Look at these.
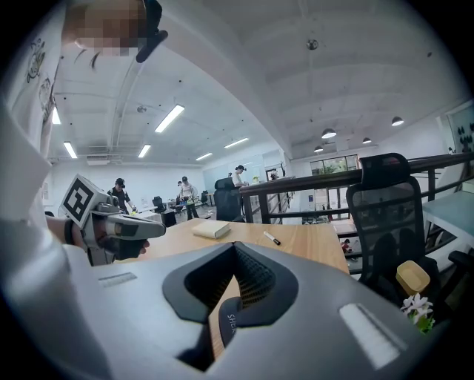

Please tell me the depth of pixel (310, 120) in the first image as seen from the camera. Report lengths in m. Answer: 3.49 m.
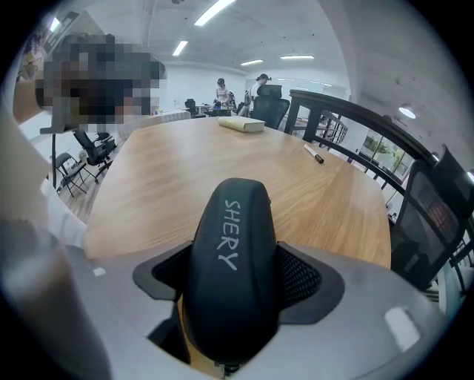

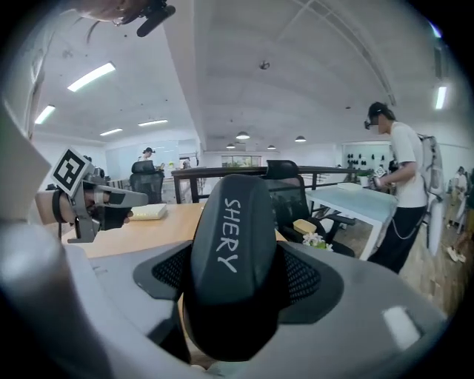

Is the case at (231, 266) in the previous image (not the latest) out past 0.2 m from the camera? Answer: No.
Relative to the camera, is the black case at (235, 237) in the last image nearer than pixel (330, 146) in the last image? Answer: Yes.
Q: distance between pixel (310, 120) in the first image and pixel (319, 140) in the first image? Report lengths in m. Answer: 1.63 m.
